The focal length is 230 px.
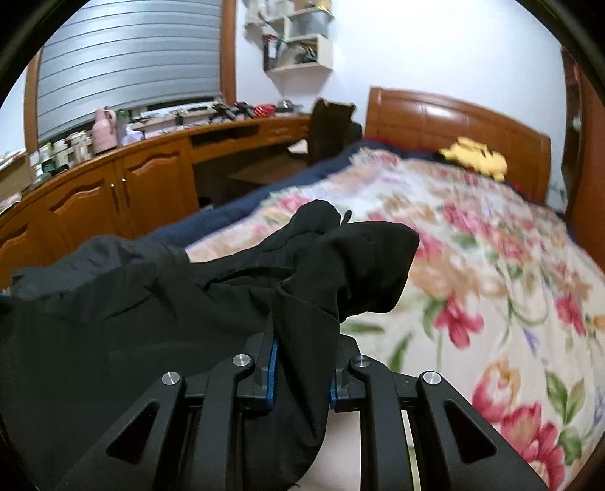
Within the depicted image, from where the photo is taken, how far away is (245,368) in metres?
0.071

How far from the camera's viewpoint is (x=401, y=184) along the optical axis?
83.0 centimetres

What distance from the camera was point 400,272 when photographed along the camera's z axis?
12.7 cm

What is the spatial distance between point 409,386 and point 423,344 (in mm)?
221

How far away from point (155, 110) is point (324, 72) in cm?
123.0

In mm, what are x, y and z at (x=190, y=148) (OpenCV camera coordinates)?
(-548, -547, 974)

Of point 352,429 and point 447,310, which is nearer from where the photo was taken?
point 352,429

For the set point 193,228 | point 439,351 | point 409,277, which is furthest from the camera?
point 193,228

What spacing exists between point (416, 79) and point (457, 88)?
0.931 feet

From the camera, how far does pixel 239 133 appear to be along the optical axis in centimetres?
121.2

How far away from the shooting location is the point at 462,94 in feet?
3.082

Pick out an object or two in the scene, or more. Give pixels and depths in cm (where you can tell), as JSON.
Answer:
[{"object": "black garment", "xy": [340, 264]}, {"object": "chair", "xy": [333, 128]}, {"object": "yellow plush toy", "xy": [477, 159], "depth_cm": 90.2}]

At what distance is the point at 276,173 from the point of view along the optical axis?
1.138 metres

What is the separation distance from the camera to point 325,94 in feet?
4.724

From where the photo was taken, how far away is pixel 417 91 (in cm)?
108.4

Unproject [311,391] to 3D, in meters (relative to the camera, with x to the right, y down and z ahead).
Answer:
(0.004, 0.049, 0.077)

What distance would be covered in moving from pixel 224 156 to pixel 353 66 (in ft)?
3.679

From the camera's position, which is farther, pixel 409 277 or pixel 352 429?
pixel 409 277
